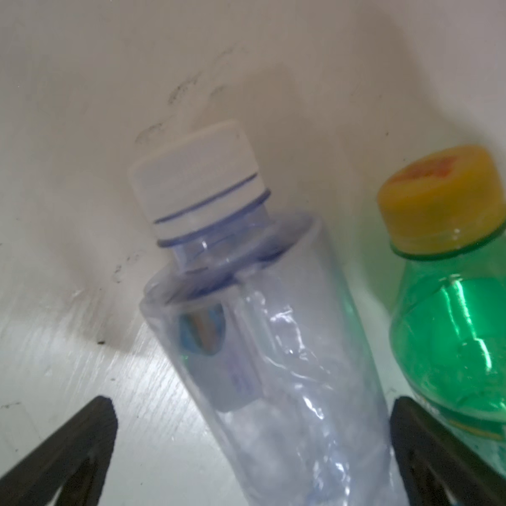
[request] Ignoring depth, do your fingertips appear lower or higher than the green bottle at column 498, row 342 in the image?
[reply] lower
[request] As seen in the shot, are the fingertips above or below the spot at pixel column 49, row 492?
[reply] above
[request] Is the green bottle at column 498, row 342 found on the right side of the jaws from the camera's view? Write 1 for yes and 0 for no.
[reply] 1
